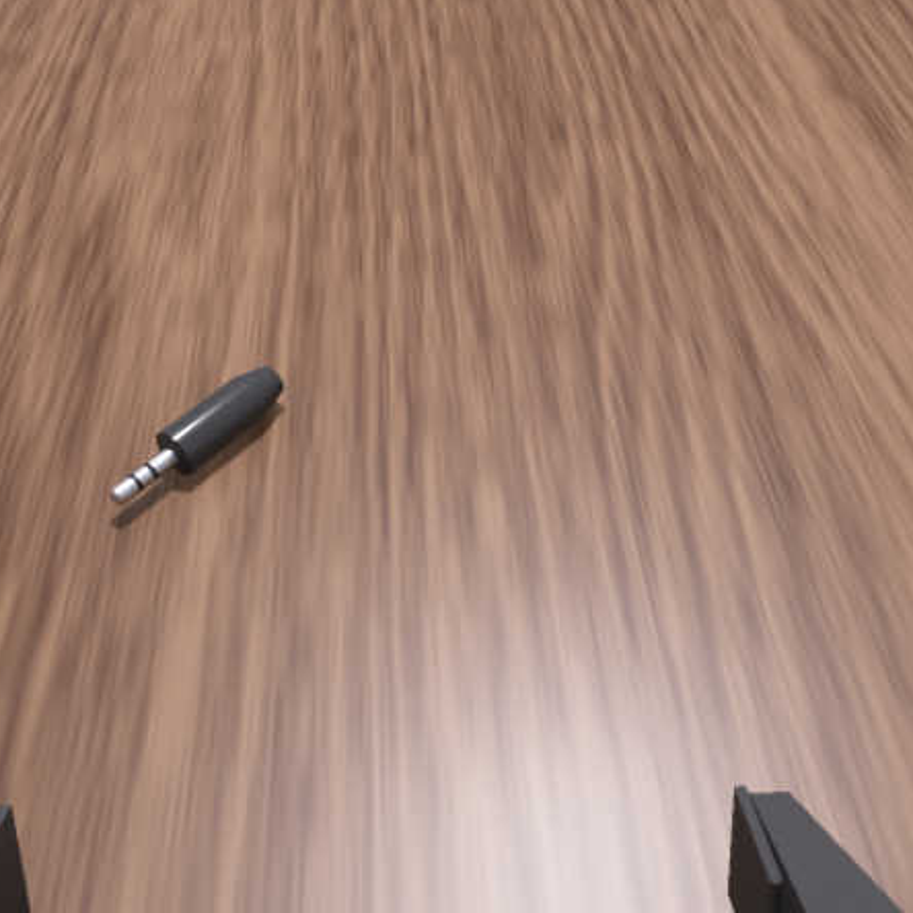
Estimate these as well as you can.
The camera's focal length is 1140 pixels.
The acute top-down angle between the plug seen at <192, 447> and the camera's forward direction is 41 deg.
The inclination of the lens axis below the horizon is 45 deg.
